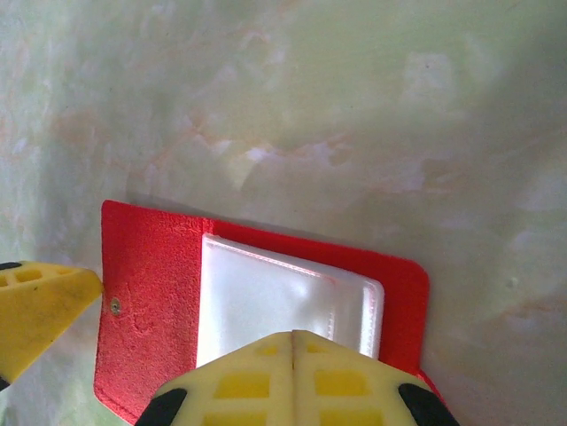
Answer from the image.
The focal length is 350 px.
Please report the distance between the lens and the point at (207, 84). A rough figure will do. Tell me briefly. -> It's about 0.14 metres away.
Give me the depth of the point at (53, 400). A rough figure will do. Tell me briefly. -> Close to 0.25 metres.
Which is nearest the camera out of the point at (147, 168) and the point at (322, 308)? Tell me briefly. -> Pretty sure it's the point at (322, 308).
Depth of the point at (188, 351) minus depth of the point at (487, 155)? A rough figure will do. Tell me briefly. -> Just about 0.06 metres.
